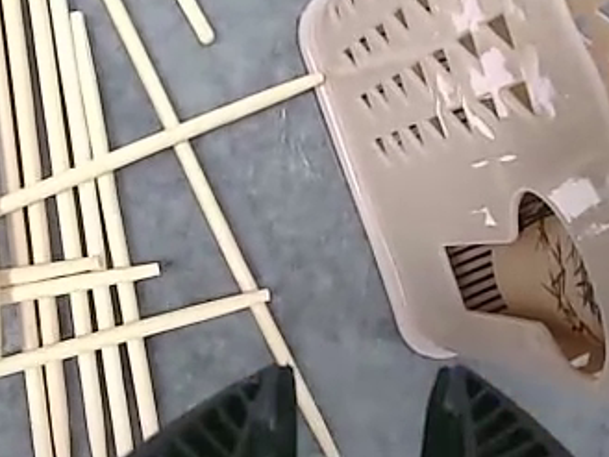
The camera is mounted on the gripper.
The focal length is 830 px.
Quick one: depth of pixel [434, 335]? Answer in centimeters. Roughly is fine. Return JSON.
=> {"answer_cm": 30}
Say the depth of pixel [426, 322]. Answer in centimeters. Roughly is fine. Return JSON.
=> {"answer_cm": 30}
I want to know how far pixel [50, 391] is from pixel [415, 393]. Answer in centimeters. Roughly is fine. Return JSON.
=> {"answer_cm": 13}
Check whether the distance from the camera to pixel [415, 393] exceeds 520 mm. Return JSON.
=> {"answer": false}
